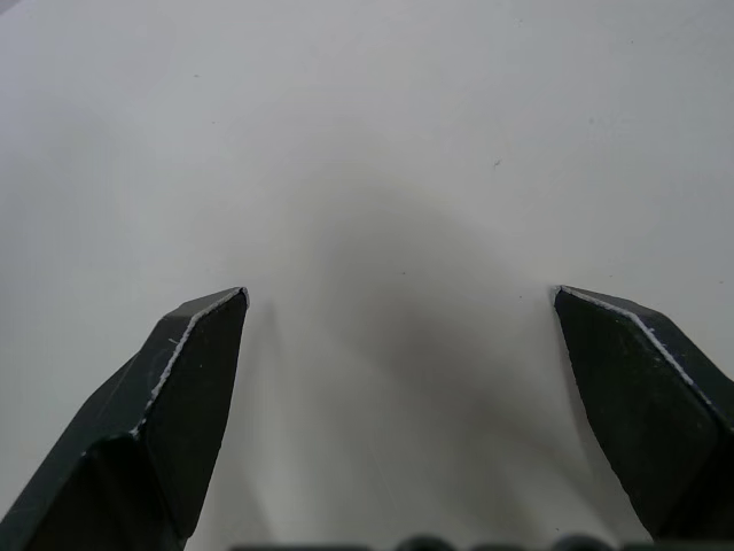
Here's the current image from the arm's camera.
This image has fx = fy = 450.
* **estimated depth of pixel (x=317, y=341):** 11.2 cm
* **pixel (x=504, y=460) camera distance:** 8.9 cm
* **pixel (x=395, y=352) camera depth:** 10.5 cm
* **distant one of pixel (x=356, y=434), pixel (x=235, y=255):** pixel (x=235, y=255)
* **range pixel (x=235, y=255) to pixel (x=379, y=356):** 5.4 cm
